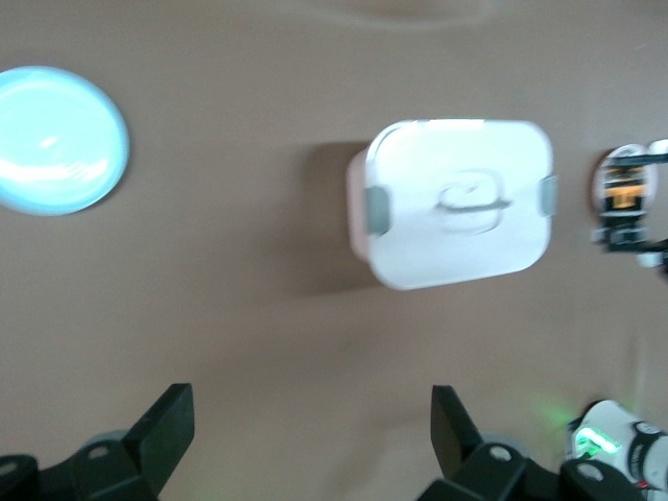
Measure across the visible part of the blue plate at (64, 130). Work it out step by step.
Actual span ≈ 18.7 cm
Edge pixels: (64, 71), (64, 213)
Span in the image = 213 − 71 = 142 px
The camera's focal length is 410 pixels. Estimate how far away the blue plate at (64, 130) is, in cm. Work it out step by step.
Depth = focal length × actual span / span in the image = 410 × 18.7 / 142 = 54.0 cm
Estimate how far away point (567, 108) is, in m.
0.856
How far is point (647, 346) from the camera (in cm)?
105.0
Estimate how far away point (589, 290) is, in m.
0.948
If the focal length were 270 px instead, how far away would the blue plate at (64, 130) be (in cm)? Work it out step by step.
Depth = focal length × actual span / span in the image = 270 × 18.7 / 142 = 35.6 cm
